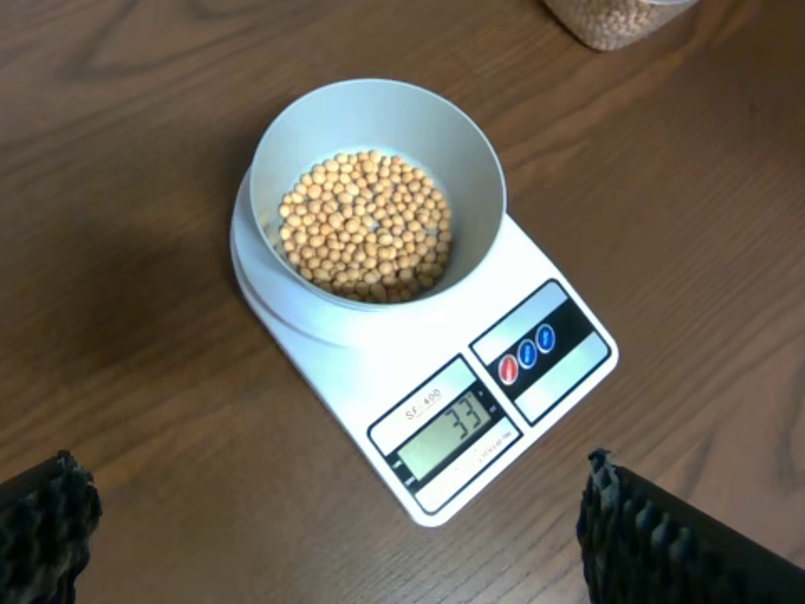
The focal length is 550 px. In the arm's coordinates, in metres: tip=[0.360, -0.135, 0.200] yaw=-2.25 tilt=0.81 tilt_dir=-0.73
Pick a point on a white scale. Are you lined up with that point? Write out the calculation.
White scale: at (448, 378)
Where the gripper would land if lowered vertically: (317, 499)
Error right in the picture: about 0.068 m
Error up in the picture: about 0.062 m
Picture right, in the arm's axes = (cos(yaw), sin(yaw)) = (cos(-2.25), sin(-2.25)) = (-0.628, -0.778)
Picture up, in the arm's axes = (-sin(yaw), cos(yaw)) = (0.778, -0.628)
Move = error right * picture right + error up * picture up = 0.068 * (-0.628, -0.778) + 0.062 * (0.778, -0.628) = (0.006, -0.092) m
Goal = tip + move = (0.360, -0.135) + (0.006, -0.092) = (0.366, -0.227) m
Length of the move = sqrt(0.006^2 + (-0.092)^2) = 0.092 m
Lined up (within 0.02 m)? 0.092 >= 0.02, so no
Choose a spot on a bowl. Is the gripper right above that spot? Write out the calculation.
Bowl: at (356, 116)
Where the gripper would land if lowered vertically: (317, 499)
Error right in the picture: about 0.014 m
Error up in the picture: about 0.189 m
Picture right, in the arm's axes = (cos(yaw), sin(yaw)) = (cos(-2.25), sin(-2.25)) = (-0.628, -0.778)
Picture up, in the arm's axes = (-sin(yaw), cos(yaw)) = (0.778, -0.628)
Move = error right * picture right + error up * picture up = 0.014 * (-0.628, -0.778) + 0.189 * (0.778, -0.628) = (0.138, -0.130) m
Goal = tip + move = (0.360, -0.135) + (0.138, -0.130) = (0.498, -0.265) m
Length of the move = sqrt(0.138^2 + (-0.130)^2) = 0.190 m
Lined up (within 0.02 m)? 0.190 >= 0.02, so no
